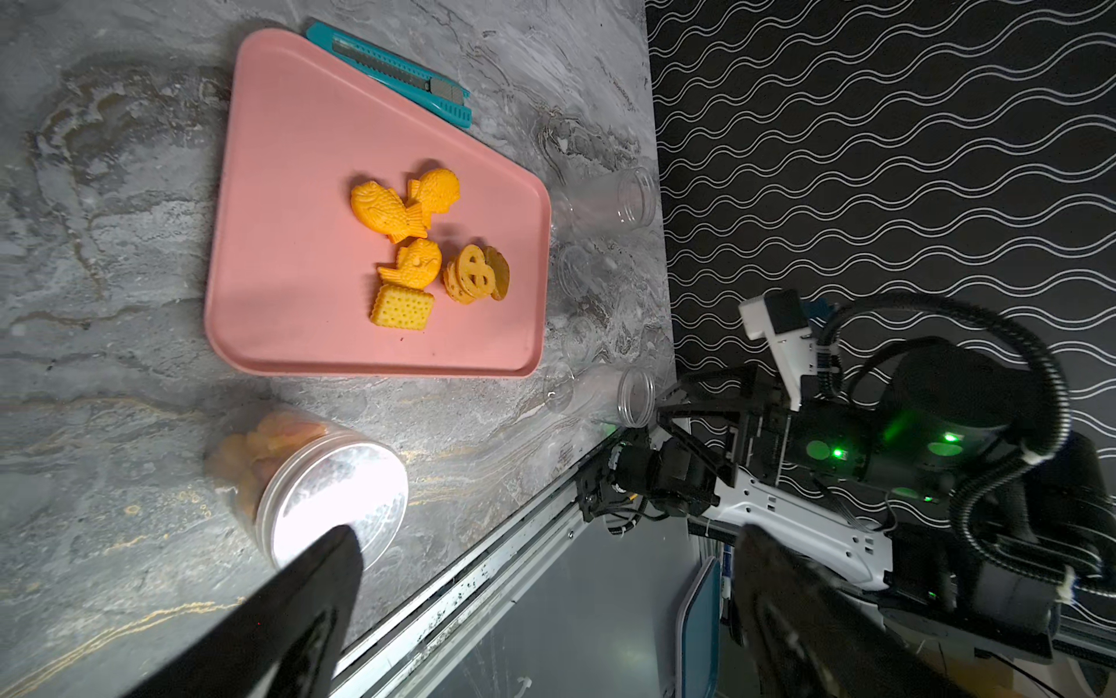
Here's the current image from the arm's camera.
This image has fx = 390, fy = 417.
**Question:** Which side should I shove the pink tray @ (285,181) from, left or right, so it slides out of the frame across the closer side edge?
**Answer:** Right.

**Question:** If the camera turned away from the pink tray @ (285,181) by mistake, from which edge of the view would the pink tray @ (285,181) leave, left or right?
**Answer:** Left.

